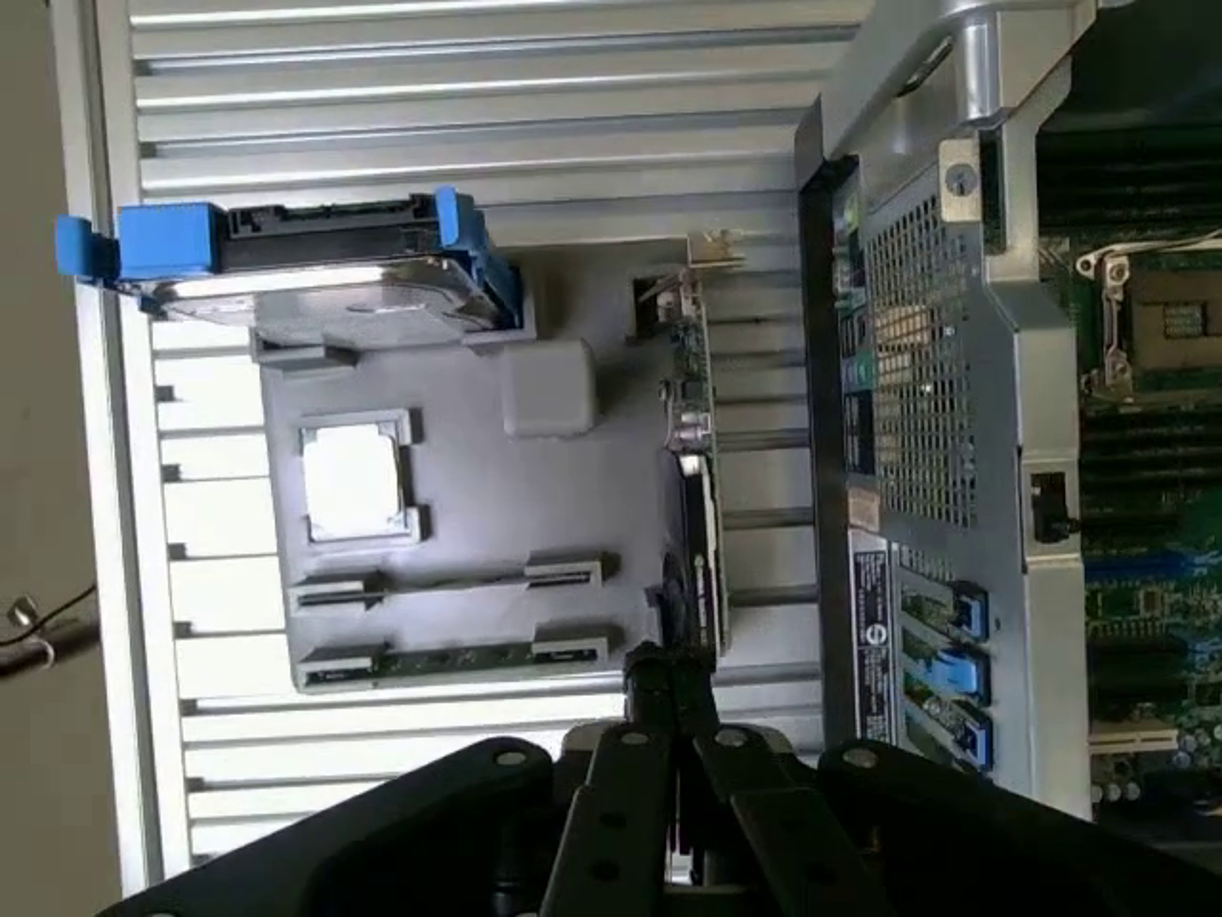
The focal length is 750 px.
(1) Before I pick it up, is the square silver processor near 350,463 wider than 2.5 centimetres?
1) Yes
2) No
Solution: 1
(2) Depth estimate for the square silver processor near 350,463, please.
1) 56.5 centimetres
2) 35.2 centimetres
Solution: 2
